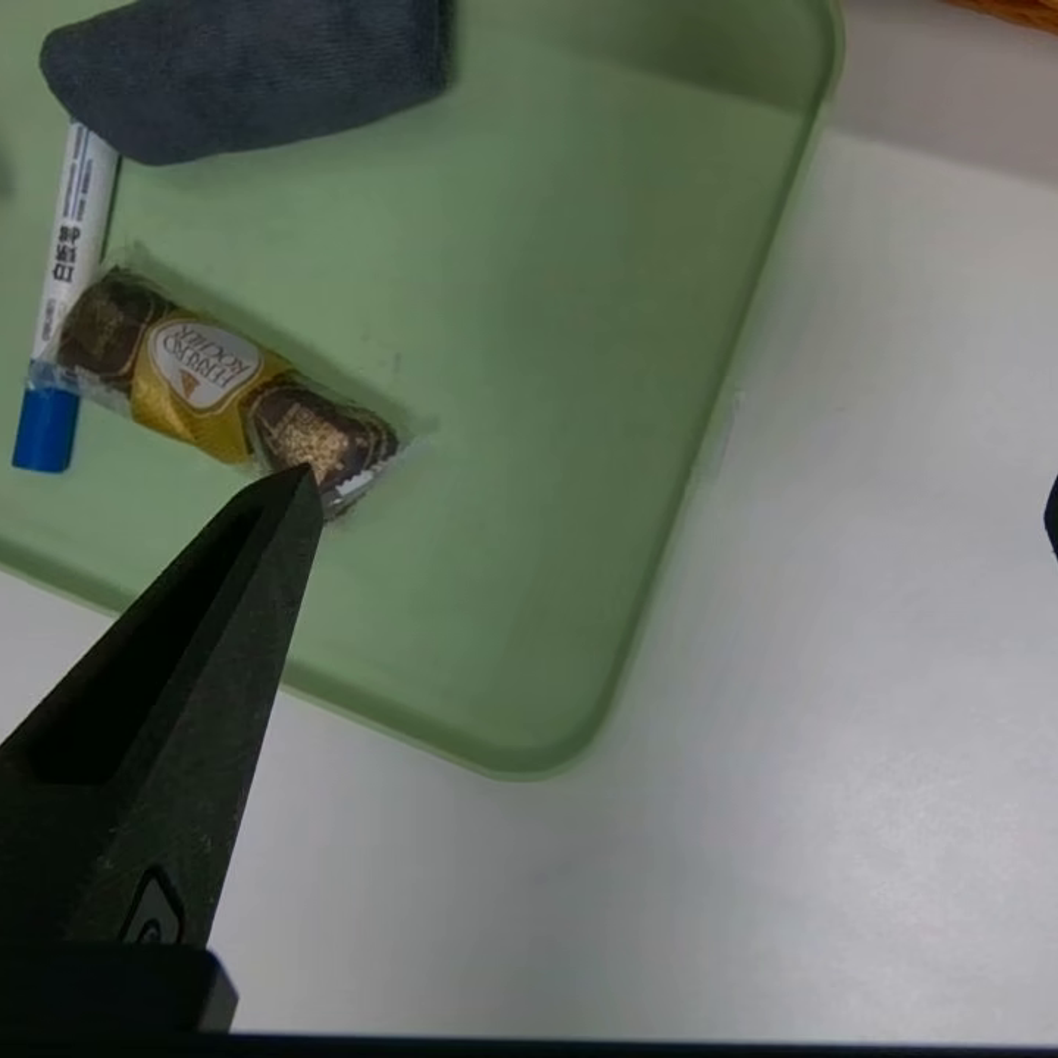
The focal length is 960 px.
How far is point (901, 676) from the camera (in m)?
0.292
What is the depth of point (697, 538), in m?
0.303
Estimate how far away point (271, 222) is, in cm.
32.7
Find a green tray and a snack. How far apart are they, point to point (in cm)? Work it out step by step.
Green tray: pixel (495, 254), depth ≈ 31.3 cm
Snack: pixel (156, 362), depth ≈ 29.6 cm
Offset in the image plane ≈ 11.1 cm
Depth offset = 31.3 − 29.6 = 1.7 cm
Distance = √(offset in the image plane² + depth offset²) = √(11.1² + 1.7²) = 11.2 cm
